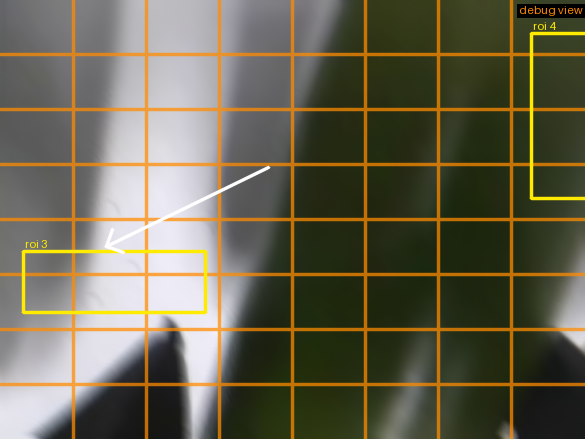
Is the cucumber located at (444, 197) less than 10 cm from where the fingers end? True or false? true
